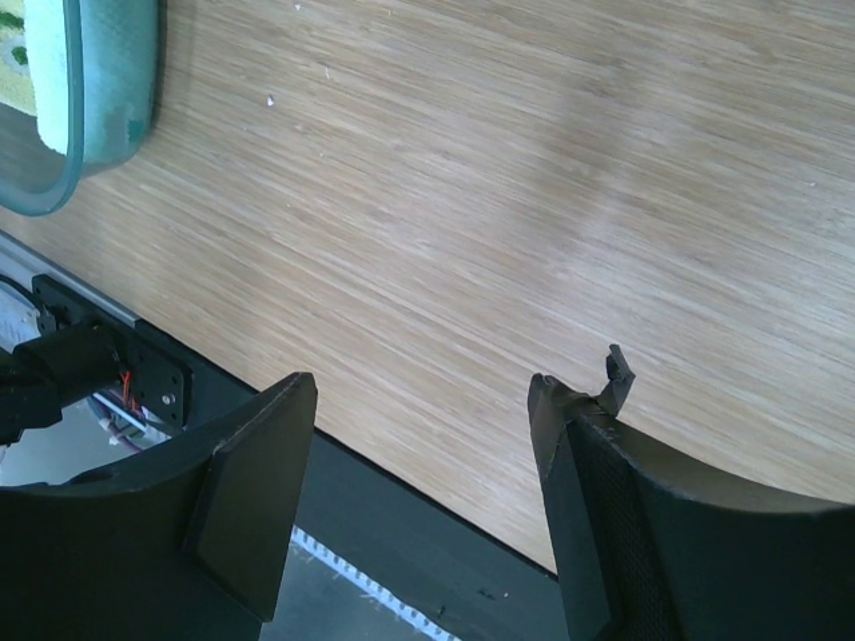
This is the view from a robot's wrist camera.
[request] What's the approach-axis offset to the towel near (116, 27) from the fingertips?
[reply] 22.6 cm.
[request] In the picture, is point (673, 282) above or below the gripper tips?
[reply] Above.
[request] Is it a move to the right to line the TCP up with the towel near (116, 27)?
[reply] No.
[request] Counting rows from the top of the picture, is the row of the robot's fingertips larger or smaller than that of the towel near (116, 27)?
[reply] Larger.
